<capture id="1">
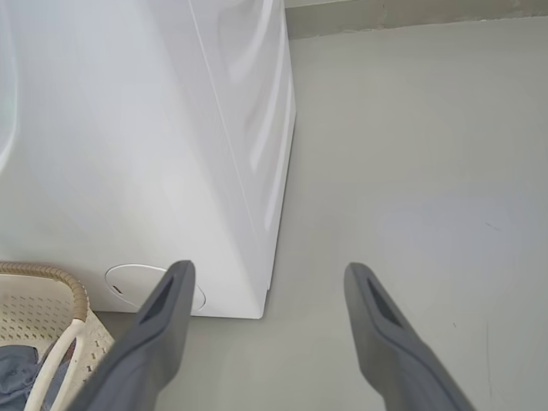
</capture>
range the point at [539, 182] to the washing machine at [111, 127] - 47.5 centimetres.
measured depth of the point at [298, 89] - 68.3 centimetres.
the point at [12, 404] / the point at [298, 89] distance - 59.7 centimetres.
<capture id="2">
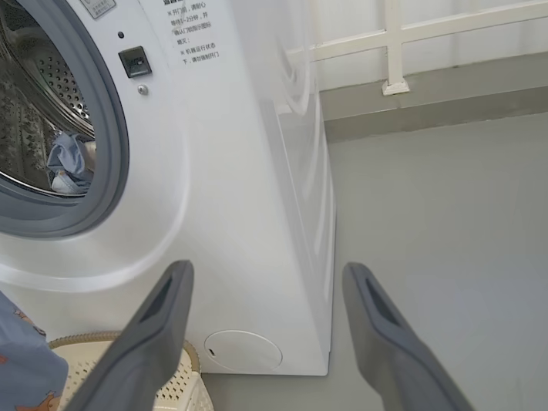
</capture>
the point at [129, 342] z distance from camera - 6.8 centimetres.
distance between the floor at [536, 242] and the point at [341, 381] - 36.4 centimetres.
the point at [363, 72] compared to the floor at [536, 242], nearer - The floor at [536, 242].
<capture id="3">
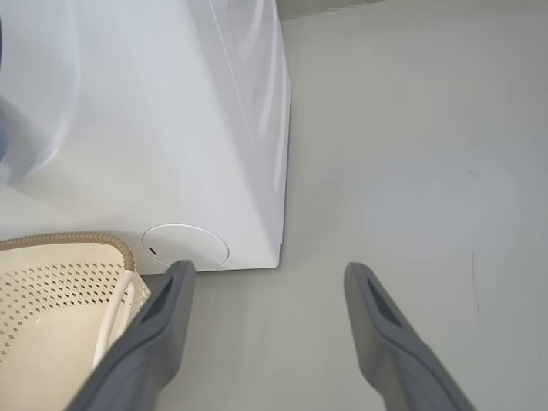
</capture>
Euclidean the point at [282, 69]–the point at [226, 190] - 31.0 centimetres.
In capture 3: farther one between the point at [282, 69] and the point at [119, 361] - The point at [282, 69].
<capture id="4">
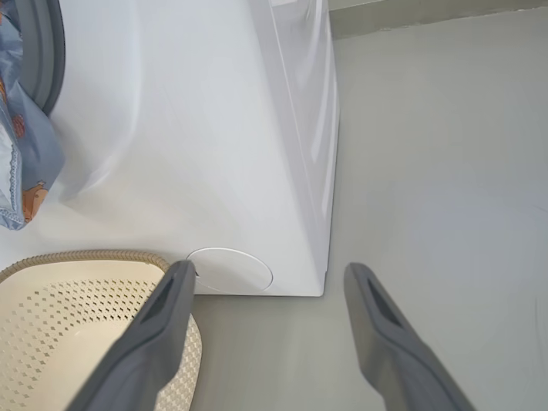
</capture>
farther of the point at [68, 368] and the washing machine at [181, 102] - The point at [68, 368].
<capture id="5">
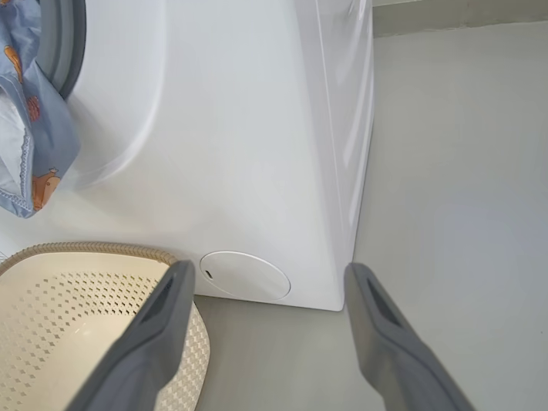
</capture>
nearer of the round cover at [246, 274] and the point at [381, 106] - The round cover at [246, 274].
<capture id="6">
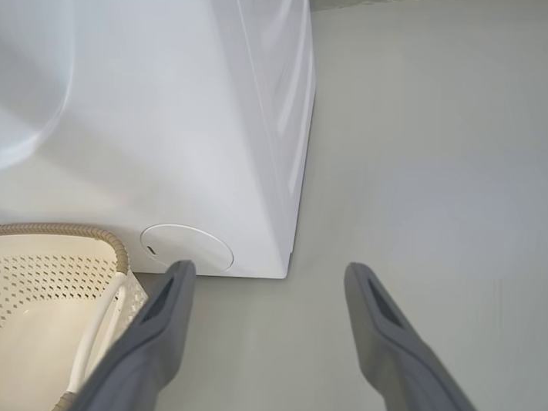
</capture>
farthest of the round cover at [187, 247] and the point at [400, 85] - The point at [400, 85].
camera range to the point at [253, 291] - 42.5 centimetres.
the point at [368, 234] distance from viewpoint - 44.4 centimetres.
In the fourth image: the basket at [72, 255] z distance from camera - 43.2 centimetres.
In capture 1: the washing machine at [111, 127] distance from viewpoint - 21.8 centimetres.
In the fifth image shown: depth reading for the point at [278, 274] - 37.8 centimetres.
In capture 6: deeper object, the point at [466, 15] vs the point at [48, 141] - The point at [466, 15].
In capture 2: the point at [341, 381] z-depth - 47.8 centimetres.
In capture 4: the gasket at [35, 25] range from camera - 24.7 centimetres.
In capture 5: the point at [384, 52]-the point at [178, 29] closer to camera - The point at [178, 29].
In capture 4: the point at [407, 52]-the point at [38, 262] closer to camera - The point at [38, 262].
